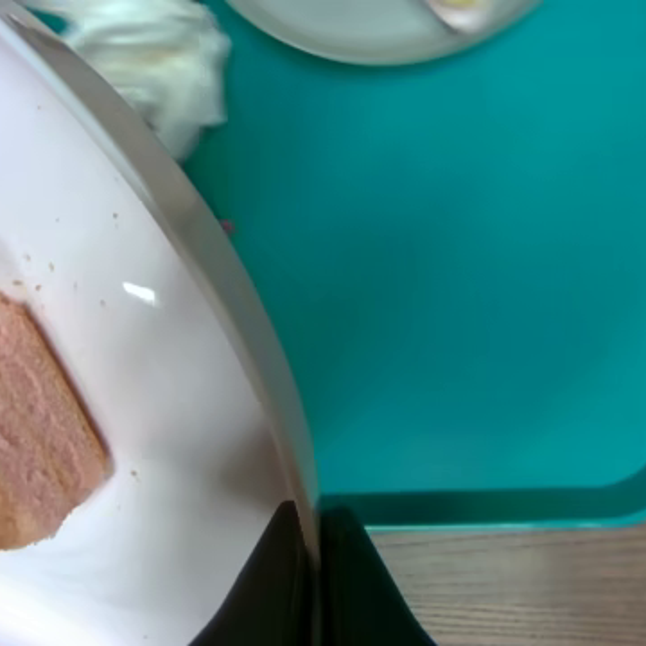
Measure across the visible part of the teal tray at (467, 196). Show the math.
Actual size ≈ 22.0 cm
Opposite edges: (451, 58), (454, 527)
Size in pixels = √((454 - 451)² + (527 - 58)²) = 469 px
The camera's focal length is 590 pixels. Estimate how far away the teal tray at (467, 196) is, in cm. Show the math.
Depth = focal length · actual size / size in pixels = 590 · 22.0 / 469 = 27.7 cm
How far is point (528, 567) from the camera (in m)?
0.303
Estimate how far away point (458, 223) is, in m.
0.270
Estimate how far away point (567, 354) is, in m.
0.272
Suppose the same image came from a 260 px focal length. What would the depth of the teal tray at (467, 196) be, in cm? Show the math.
Depth = focal length · actual size / size in pixels = 260 · 22.0 / 469 = 12.2 cm
